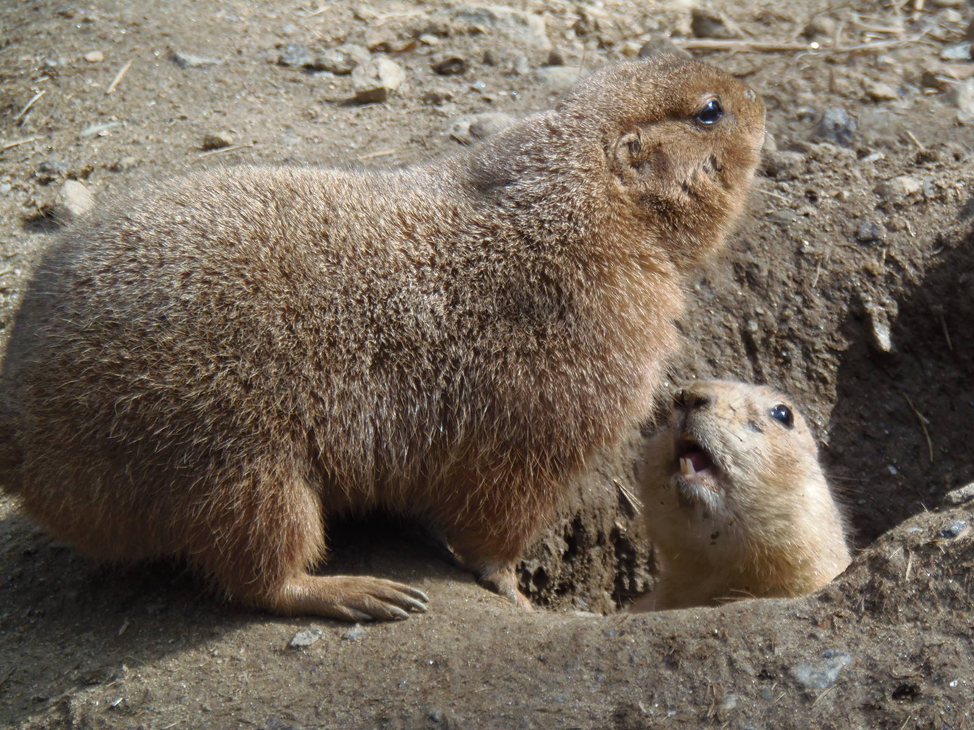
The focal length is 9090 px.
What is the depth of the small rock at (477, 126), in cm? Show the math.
Edge pixels: (450, 136), (512, 116)
True size ~ 2.8 cm
Apparent size = sqrt((512 - 450)**2 + (136 - 116)**2) = 65 px
Distance = focal length * true size / apparent size = 9090 * 2.8 / 65 = 391.6 cm
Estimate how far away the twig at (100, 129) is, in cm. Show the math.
Edge pixels: (80, 133), (121, 125)
True size ~ 1.8 cm
Apparent size = sqrt((121 - 80)**2 + (133 - 125)**2) = 42 px
Distance = focal length * true size / apparent size = 9090 * 1.8 / 42 = 389.6 cm
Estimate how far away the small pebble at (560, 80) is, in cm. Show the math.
Edge pixels: (534, 74), (587, 72)
True size ~ 2.3 cm
Apparent size = sqrt((587 - 534)**2 + (74 - 72)**2) = 53 px
Distance = focal length * true size / apparent size = 9090 * 2.3 / 53 = 394.5 cm
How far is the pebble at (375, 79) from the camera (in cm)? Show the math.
Edge pixels: (351, 78), (405, 78)
True size ~ 2.4 cm
Apparent size = 405 - 351 = 54 px
Distance = focal length * true size / apparent size = 9090 * 2.4 / 54 = 404.0 cm
